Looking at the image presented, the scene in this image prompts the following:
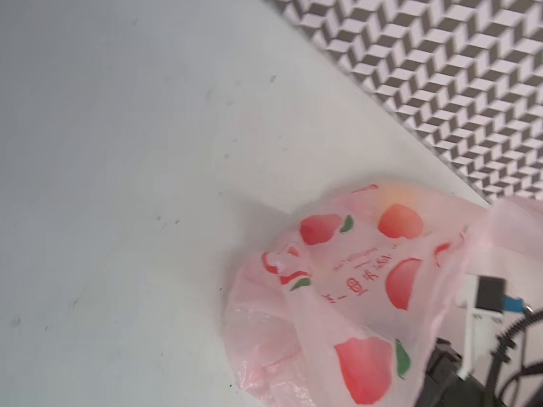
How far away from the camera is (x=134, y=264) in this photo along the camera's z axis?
344 millimetres

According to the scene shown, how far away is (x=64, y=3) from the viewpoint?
41.1cm

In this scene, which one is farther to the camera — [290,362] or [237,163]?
[237,163]

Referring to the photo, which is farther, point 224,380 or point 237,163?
point 237,163

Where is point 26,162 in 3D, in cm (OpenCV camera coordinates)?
(-20.2, -3.1, 34.8)

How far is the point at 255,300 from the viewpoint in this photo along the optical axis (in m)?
0.32

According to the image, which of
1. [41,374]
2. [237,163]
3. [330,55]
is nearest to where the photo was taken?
[41,374]

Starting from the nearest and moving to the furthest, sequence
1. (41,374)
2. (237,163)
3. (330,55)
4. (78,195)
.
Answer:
(41,374) → (78,195) → (237,163) → (330,55)

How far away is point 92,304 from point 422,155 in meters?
0.55

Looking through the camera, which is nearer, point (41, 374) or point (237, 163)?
point (41, 374)

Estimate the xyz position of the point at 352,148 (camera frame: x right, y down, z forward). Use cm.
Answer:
(13.6, -8.4, 52.4)

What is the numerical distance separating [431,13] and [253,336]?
453 mm

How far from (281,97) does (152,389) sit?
0.37m

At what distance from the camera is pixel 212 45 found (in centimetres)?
47.2

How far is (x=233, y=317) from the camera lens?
13.38 inches

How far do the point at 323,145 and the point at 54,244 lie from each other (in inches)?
12.94

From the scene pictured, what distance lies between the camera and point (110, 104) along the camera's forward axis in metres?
0.39

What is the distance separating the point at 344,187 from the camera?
486 mm

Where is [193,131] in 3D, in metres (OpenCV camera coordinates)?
(-0.083, -0.077, 0.420)

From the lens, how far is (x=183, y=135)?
41.3 cm

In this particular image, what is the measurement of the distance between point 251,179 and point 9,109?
21.5 cm

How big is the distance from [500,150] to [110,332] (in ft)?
2.01

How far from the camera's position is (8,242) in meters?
0.32
